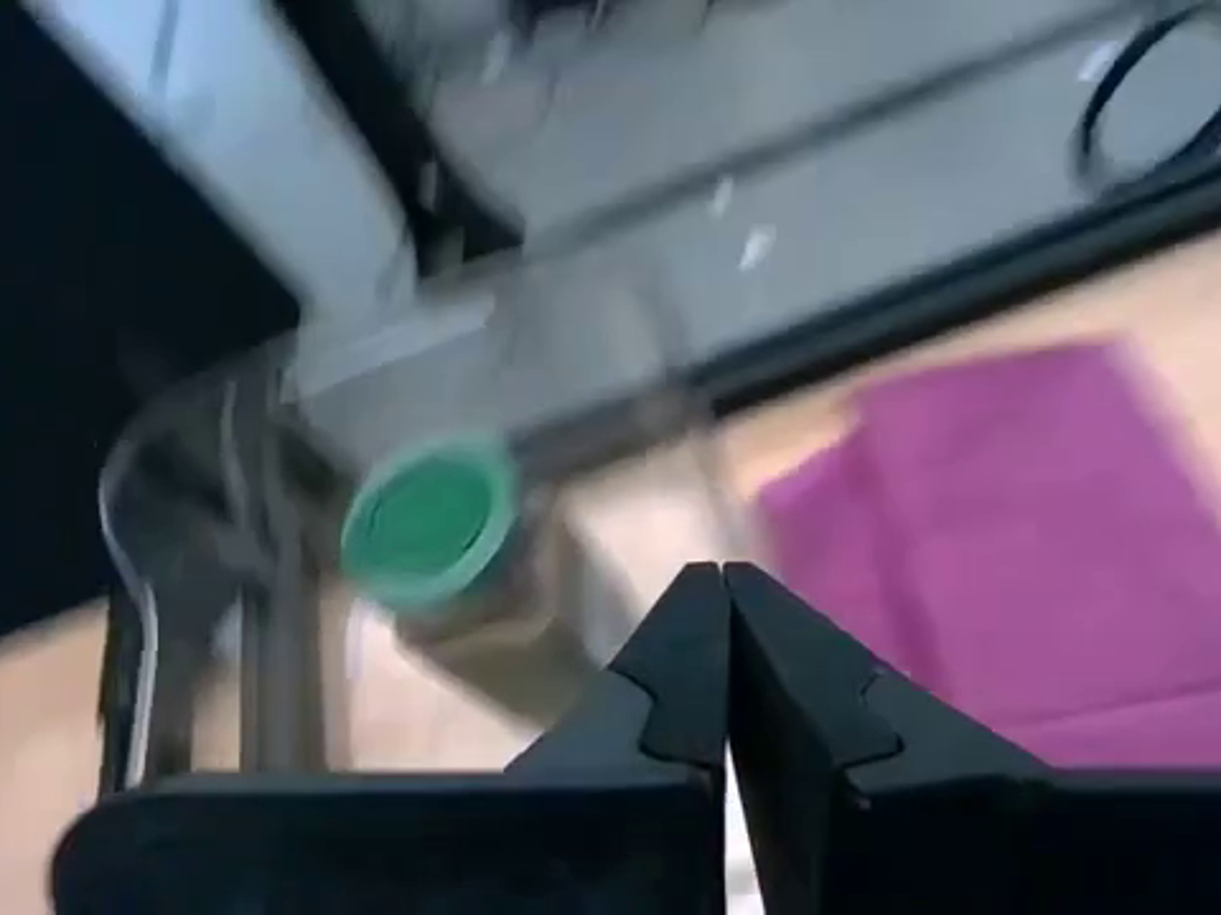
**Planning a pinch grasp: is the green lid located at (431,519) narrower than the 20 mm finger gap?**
no

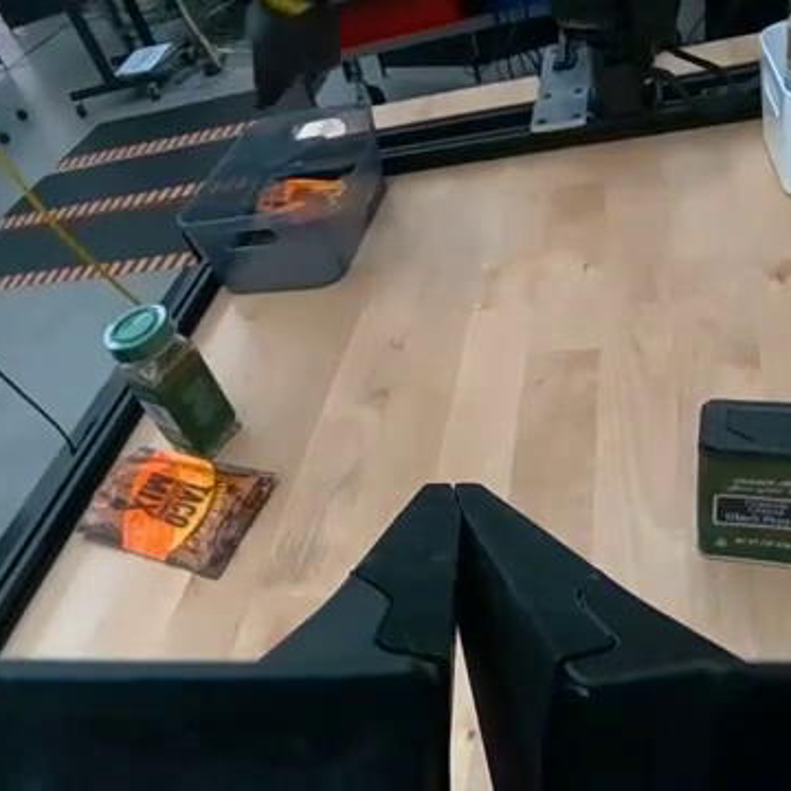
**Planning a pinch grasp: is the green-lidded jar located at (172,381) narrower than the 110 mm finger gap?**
yes

